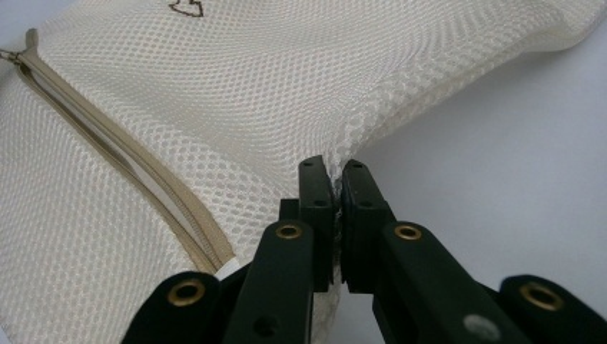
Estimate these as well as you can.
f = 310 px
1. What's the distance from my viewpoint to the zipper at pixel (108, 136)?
About 17.9 cm.
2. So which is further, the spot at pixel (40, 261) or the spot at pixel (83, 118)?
The spot at pixel (83, 118).
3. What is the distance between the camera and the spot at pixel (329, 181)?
About 9.3 cm.
